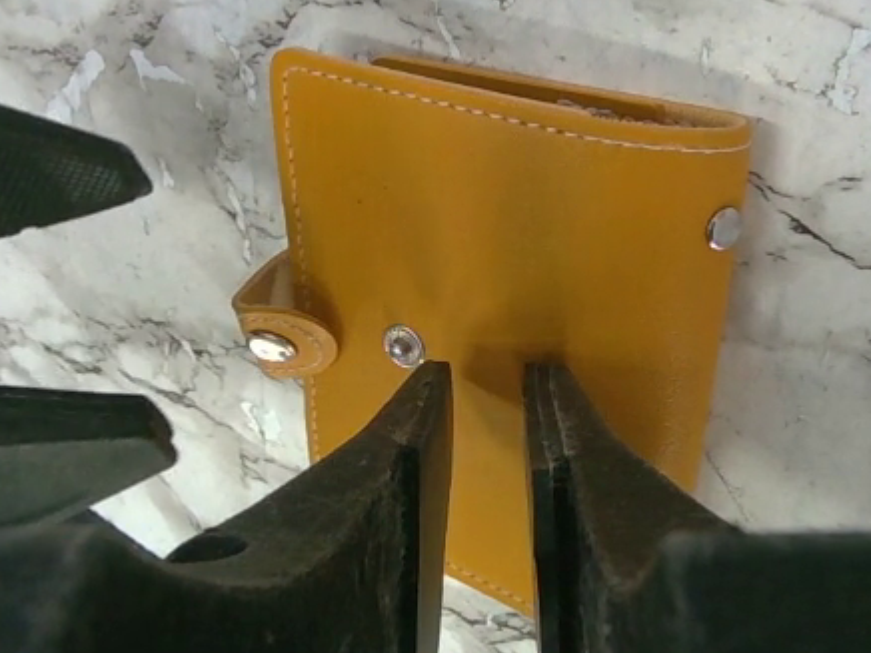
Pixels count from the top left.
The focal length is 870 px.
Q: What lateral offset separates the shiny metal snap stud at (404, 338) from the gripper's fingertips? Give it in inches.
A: 0.6 inches to the left
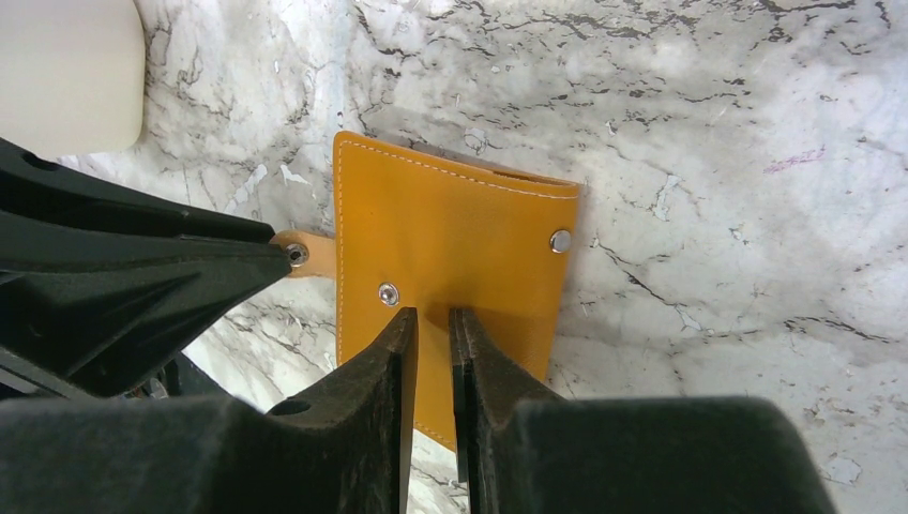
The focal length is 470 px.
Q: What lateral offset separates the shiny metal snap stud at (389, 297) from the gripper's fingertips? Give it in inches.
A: 0.7 inches to the left
